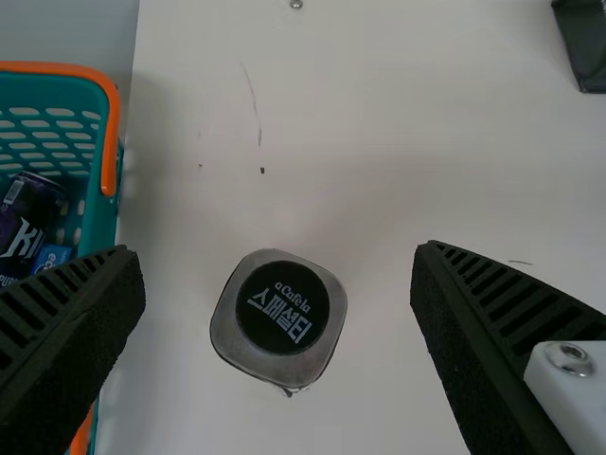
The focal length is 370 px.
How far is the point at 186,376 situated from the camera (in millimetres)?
289

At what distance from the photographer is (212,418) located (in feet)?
0.923

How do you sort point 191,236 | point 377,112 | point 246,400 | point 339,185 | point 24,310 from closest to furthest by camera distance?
point 24,310
point 246,400
point 191,236
point 339,185
point 377,112

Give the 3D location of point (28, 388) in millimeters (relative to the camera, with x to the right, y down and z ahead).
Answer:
(-49, 29, 65)

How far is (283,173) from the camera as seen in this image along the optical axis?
348 mm

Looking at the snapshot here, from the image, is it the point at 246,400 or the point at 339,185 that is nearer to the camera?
the point at 246,400

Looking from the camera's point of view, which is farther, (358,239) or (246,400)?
(358,239)

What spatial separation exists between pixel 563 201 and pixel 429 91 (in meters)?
0.175

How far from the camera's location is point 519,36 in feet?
1.397

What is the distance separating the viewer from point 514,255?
34.4 cm

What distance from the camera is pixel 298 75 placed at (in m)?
0.382

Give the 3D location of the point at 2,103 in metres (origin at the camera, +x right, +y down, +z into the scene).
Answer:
(-0.280, -0.110, 0.341)

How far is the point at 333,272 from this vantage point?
1.063 feet

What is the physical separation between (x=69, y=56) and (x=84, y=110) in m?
0.206

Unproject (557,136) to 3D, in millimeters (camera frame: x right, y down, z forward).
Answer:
(270, -90, 388)

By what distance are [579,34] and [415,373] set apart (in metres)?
0.408

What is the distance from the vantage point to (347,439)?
0.936 feet

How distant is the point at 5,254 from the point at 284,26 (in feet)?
1.262

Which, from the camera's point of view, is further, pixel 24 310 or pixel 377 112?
pixel 377 112

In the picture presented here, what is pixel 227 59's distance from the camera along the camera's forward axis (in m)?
0.381

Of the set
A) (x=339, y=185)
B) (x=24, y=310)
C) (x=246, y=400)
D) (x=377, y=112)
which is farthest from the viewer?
(x=377, y=112)

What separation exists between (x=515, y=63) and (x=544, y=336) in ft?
1.435
